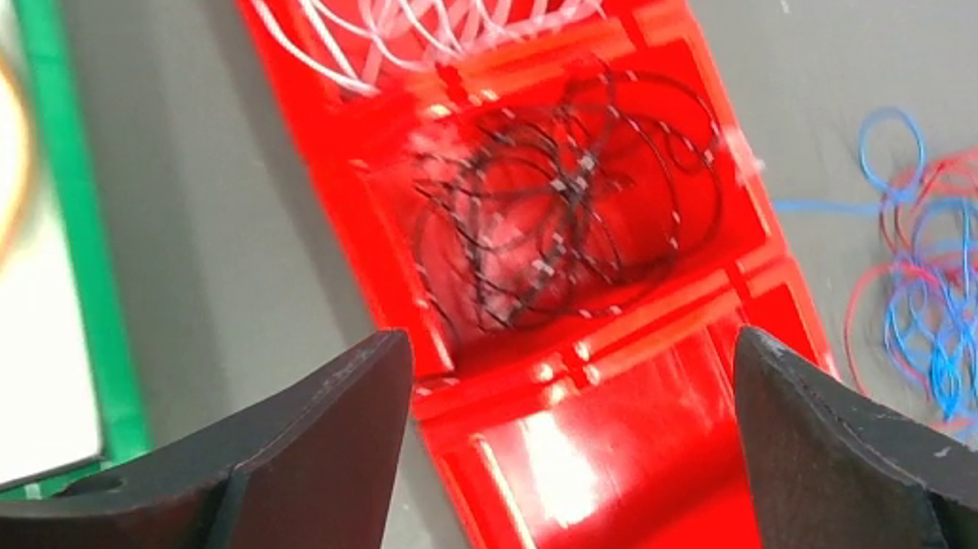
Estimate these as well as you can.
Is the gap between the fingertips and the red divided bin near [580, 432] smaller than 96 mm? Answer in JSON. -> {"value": false}
